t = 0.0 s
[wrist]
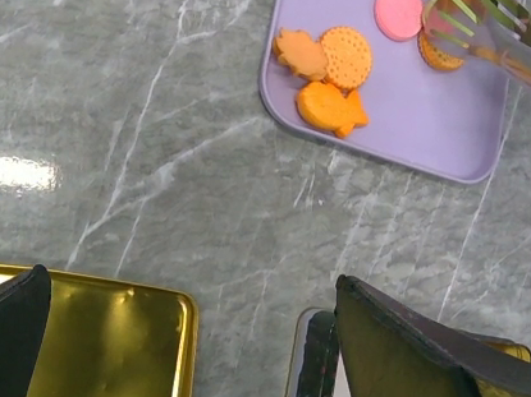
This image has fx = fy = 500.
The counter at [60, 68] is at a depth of thirty-one centimetres.
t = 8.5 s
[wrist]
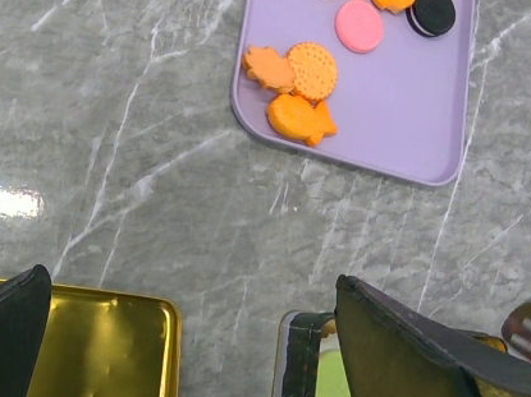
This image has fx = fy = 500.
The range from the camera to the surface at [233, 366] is thirty-six centimetres.
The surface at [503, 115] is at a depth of fifty-two centimetres.
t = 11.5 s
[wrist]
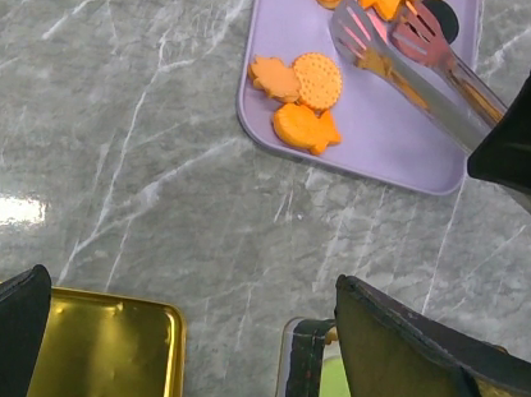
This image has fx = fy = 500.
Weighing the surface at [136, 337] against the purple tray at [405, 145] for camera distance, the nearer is the surface at [136, 337].
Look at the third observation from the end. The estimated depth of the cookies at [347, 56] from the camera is thirty-nine centimetres.
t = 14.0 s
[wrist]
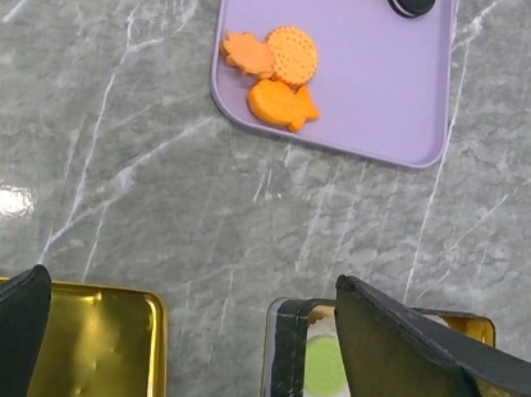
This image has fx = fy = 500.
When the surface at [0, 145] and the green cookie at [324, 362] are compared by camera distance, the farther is the green cookie at [324, 362].
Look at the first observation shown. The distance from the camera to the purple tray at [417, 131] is forty-three centimetres.
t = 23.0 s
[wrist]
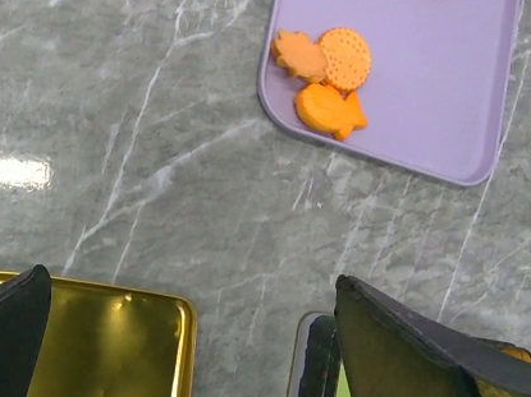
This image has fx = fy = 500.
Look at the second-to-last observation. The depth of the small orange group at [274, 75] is thirty-nine centimetres.
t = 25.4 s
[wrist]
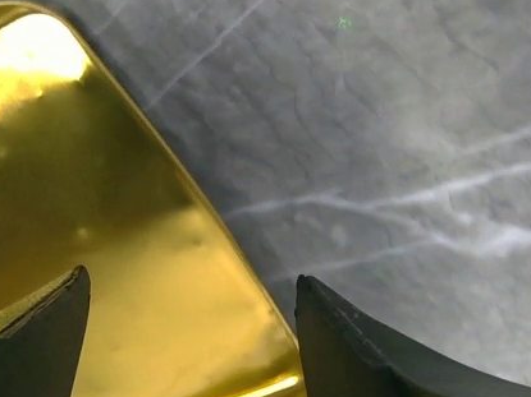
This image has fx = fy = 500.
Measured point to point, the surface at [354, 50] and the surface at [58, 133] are eight centimetres apart.
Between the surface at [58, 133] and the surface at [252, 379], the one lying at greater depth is the surface at [252, 379].
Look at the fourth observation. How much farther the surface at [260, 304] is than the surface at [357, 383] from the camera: twenty-five centimetres.
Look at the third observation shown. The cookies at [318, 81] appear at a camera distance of forty-one centimetres.
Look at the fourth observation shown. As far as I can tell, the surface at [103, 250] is thirty-three centimetres from the camera.
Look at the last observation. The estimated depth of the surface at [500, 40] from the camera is fourteen centimetres.
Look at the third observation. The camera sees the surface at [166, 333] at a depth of thirty-four centimetres.
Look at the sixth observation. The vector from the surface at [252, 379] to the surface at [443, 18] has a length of fifteen centimetres.
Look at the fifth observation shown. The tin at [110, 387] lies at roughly thirty centimetres from the camera.
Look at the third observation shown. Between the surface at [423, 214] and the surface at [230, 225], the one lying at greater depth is the surface at [423, 214].
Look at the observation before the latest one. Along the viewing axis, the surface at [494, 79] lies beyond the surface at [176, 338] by fourteen centimetres.
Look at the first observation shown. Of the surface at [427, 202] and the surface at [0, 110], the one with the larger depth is the surface at [427, 202].
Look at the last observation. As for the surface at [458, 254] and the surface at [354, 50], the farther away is the surface at [458, 254].
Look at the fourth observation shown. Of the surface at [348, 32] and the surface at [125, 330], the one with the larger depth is the surface at [348, 32].
